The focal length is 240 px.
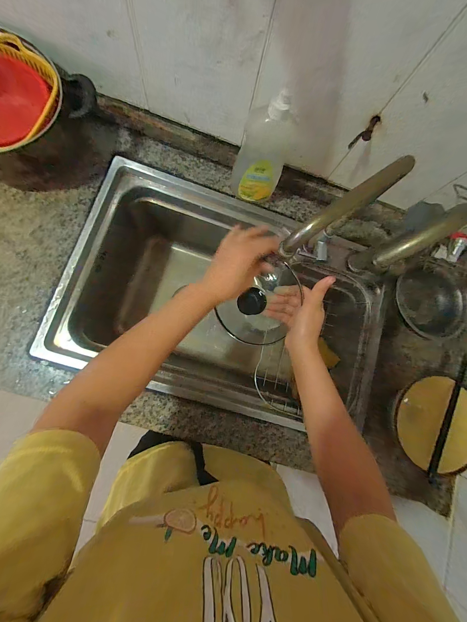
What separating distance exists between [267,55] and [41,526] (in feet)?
1.914

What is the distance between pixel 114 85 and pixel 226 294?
489 mm

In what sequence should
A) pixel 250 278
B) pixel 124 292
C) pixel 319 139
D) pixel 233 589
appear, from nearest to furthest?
pixel 233 589 → pixel 250 278 → pixel 319 139 → pixel 124 292

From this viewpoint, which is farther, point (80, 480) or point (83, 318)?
point (83, 318)

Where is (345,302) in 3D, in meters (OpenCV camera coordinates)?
(0.300, -0.022, 0.647)

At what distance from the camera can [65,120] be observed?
435 millimetres

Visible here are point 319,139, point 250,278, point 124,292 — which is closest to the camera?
point 250,278

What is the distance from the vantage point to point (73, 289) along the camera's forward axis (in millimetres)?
493

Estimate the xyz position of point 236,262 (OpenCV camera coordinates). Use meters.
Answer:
(0.004, -0.067, 0.334)

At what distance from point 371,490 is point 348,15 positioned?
0.578 metres

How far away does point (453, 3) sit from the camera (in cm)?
26.7

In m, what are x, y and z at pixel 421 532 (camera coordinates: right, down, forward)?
(0.393, 0.462, 0.505)

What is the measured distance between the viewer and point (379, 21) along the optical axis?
29.9 cm

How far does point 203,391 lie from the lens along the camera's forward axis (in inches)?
19.44

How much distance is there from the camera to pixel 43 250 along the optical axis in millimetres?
489

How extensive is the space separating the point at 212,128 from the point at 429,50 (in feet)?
1.139

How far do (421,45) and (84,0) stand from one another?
0.480 meters

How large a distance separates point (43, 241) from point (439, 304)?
3.018ft

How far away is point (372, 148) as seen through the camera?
17.27 inches

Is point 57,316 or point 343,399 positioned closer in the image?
point 57,316

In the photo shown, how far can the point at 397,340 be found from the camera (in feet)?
1.930

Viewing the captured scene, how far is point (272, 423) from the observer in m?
0.506

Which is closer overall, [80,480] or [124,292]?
[80,480]
